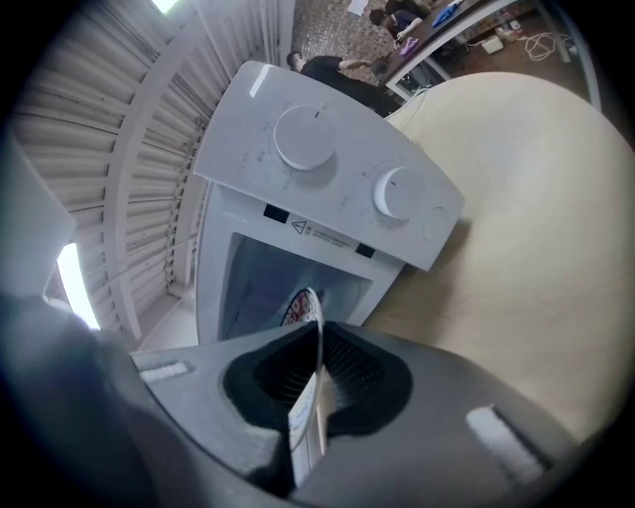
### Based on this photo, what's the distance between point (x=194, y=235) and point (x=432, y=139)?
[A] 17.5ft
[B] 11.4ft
B

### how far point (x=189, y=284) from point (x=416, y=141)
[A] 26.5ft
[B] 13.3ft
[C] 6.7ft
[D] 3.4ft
B

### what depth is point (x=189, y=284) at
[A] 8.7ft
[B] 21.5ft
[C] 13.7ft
A

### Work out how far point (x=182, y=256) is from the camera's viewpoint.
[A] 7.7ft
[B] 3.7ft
A

